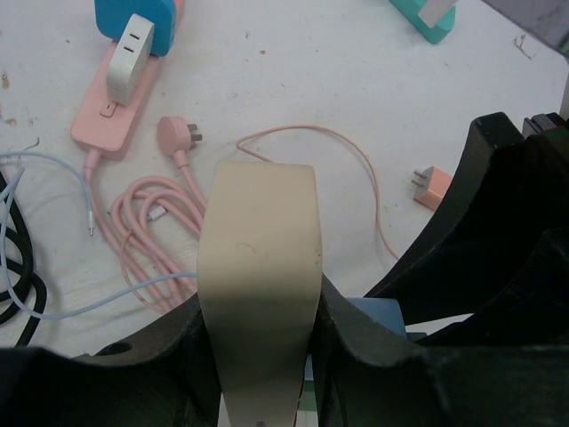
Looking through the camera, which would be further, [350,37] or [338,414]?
[350,37]

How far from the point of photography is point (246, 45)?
1.314ft

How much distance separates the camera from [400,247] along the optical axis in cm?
39.4

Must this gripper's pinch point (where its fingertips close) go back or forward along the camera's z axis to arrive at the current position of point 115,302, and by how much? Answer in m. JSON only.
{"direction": "forward", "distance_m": 0.146}

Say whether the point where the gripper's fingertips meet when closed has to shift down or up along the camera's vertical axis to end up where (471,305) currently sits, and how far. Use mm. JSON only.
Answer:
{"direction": "down", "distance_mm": 19}

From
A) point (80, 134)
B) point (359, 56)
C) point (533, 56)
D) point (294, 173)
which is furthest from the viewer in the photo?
point (533, 56)

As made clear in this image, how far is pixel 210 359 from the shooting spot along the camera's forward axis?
0.322 ft

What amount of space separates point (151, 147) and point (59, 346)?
19.0 centimetres

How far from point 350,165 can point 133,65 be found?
24.1cm

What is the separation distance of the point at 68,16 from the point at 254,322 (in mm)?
406

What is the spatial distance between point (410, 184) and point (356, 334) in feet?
1.215

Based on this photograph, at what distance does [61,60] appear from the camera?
0.333 meters

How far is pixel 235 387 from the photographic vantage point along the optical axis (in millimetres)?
113

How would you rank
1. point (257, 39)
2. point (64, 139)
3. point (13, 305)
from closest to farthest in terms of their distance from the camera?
point (13, 305) → point (64, 139) → point (257, 39)

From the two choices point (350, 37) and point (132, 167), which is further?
point (350, 37)

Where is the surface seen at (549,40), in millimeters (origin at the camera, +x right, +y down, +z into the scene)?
(443, -300, 585)

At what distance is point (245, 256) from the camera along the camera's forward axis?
3.14 inches

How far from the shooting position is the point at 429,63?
19.04 inches

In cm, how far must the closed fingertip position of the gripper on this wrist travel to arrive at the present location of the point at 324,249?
22.0

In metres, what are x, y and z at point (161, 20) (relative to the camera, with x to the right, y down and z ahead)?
(-0.112, -0.170, 0.297)

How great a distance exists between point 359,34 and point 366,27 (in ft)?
0.063

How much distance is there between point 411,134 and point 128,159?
33.2 centimetres

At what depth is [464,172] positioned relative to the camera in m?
0.132

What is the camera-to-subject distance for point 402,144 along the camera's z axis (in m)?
0.432

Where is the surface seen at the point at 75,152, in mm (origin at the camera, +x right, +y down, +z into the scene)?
(-198, -59, 316)

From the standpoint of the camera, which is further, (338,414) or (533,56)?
(533,56)

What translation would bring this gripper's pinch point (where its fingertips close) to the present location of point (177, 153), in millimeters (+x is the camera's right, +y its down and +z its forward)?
(-97, -83, 174)
